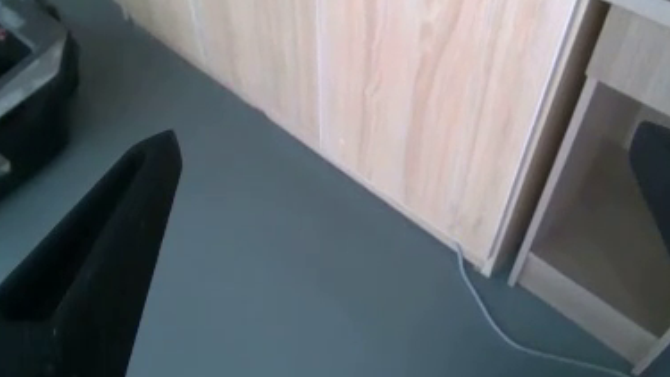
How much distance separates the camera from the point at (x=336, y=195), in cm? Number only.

118

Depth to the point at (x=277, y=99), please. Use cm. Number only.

119

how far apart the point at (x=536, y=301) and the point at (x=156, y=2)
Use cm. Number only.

100

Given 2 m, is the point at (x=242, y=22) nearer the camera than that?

yes

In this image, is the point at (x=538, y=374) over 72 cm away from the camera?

yes

